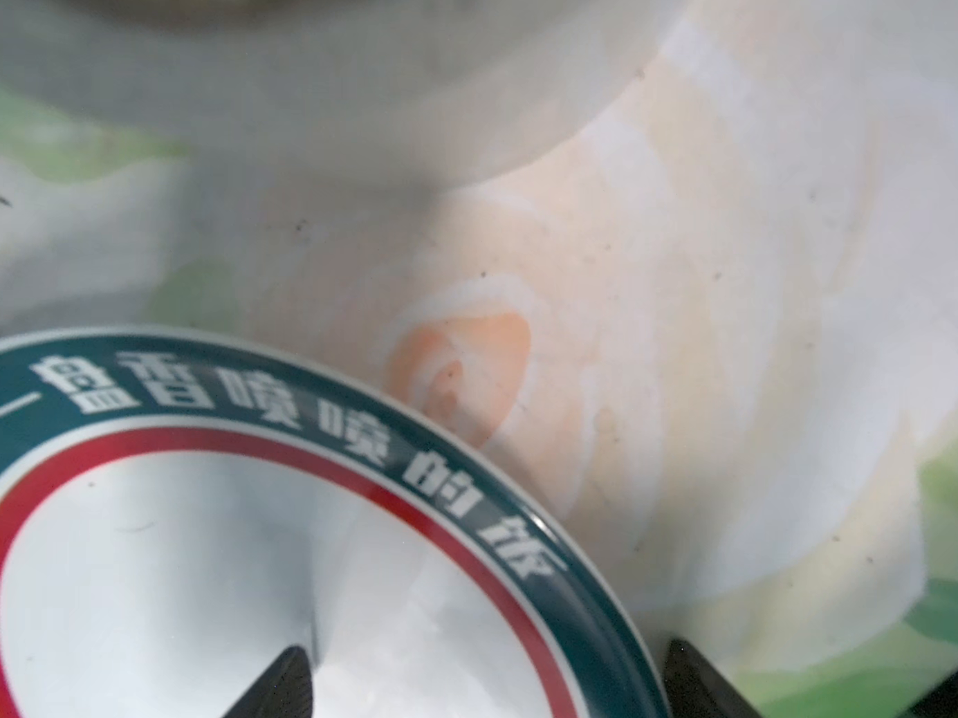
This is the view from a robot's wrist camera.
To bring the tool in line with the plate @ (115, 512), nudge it left.
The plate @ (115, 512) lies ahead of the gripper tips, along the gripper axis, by 0.006 m.
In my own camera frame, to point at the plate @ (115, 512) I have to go up.
